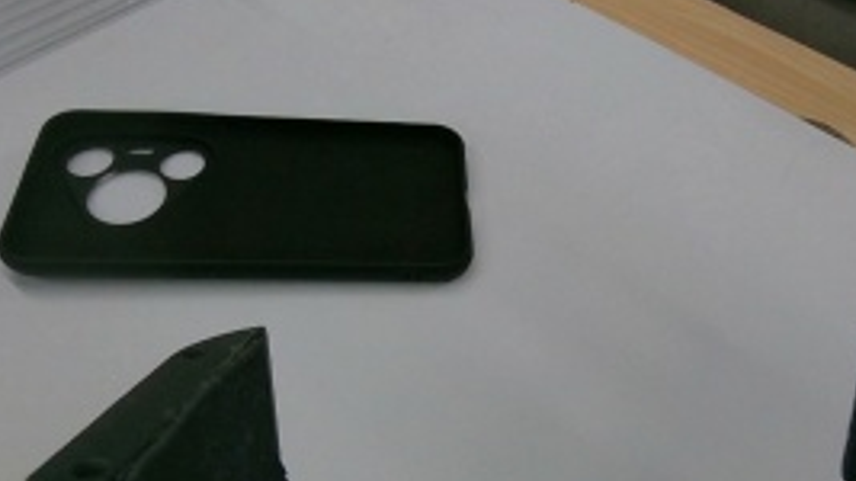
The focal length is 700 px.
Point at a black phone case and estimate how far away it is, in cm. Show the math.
Location: (322, 197)
Edges: (18, 192), (467, 199)
Span in the image = √((467 - 18)² + (199 - 192)²) = 449 px
True span ≈ 17.0 cm
Distance = focal length · true span / span in the image = 700 · 17.0 / 449 = 26.5 cm
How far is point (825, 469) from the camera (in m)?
0.24
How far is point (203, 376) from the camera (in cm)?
8.0
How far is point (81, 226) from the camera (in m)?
0.26
